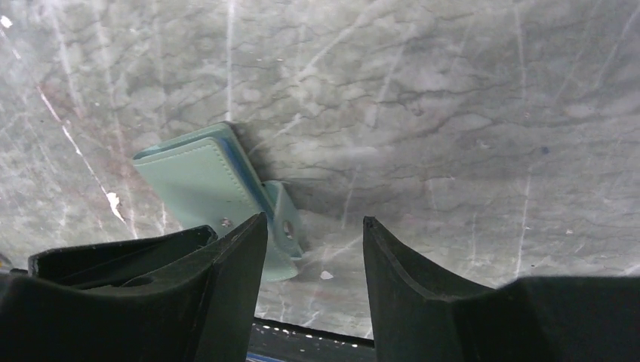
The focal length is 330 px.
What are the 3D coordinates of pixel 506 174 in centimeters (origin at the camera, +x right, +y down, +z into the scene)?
(8.3, -0.2, 15.0)

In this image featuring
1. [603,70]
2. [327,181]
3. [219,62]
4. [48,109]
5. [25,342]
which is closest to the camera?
[25,342]

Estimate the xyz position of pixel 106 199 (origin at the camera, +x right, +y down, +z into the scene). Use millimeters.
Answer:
(-175, 16, 258)

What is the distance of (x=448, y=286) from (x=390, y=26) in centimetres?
10.3

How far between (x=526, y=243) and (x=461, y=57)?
0.341 feet

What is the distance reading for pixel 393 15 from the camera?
0.415ft

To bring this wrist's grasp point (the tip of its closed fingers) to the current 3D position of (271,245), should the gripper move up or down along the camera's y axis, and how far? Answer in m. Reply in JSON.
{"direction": "down", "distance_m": 0.020}

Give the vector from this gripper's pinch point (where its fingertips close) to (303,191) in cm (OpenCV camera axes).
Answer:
(-0.8, -1.2, 4.3)

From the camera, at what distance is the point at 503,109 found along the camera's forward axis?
0.442 ft

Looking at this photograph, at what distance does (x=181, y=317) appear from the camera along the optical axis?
0.062 m

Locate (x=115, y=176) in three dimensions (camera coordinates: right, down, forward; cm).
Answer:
(-15.4, -0.2, 23.7)

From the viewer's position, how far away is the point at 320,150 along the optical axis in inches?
6.78

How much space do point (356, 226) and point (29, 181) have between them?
0.928 feet

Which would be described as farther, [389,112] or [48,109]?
[48,109]

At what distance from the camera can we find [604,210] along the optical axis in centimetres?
14.6

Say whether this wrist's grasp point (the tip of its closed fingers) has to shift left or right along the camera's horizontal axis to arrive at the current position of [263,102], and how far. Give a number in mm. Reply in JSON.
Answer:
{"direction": "left", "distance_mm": 26}

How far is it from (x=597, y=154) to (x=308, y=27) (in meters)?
0.131

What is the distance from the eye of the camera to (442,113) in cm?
14.3

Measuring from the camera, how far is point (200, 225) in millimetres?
207

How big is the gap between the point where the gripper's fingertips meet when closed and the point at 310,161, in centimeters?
4.1

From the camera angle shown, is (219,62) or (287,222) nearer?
(219,62)

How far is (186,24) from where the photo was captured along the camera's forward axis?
154 mm

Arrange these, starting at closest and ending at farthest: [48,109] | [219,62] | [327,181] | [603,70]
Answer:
[603,70] → [219,62] → [327,181] → [48,109]

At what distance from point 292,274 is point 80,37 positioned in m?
0.181

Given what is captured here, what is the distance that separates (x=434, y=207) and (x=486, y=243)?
36mm

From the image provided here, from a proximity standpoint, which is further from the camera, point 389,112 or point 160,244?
point 160,244

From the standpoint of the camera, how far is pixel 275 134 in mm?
175
